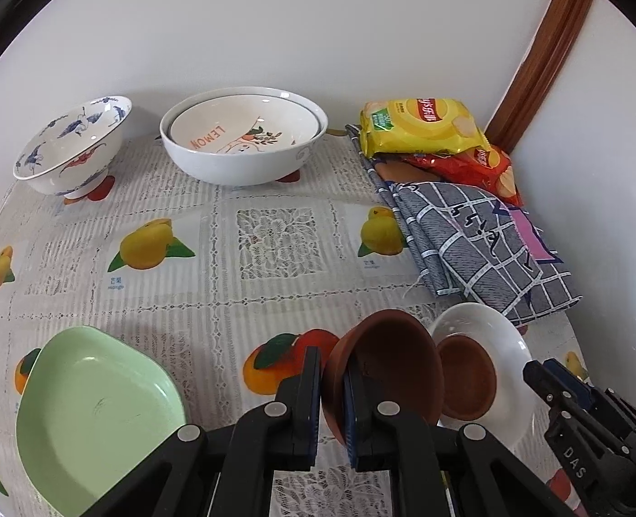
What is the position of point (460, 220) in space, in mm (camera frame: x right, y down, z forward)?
(164, -46, 294)

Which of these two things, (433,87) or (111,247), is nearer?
(111,247)

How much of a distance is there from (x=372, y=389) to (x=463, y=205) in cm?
29.1

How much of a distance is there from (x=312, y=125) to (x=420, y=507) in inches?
13.90

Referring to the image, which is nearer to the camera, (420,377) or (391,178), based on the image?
(420,377)

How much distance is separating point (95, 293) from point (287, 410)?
0.765ft

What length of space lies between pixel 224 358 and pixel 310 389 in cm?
13.8

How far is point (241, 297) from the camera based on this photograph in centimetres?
22.8

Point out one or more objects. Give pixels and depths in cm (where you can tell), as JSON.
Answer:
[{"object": "brown clay bowl", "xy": [393, 368], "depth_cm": 12.6}, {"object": "blue-patterned bowl", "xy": [72, 146]}, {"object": "green plate", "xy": [93, 412]}]

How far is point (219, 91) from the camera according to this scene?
32.4 cm

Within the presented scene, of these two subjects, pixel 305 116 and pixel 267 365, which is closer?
pixel 267 365

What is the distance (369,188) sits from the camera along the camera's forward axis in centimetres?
34.9

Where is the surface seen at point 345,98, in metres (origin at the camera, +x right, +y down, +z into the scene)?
(0.043, -0.269, 0.412)

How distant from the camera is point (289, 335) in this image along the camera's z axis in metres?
0.216

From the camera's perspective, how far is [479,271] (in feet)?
0.733

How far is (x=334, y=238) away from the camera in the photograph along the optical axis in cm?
28.6

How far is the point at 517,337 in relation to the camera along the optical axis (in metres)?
0.190

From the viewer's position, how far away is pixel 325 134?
1.365ft
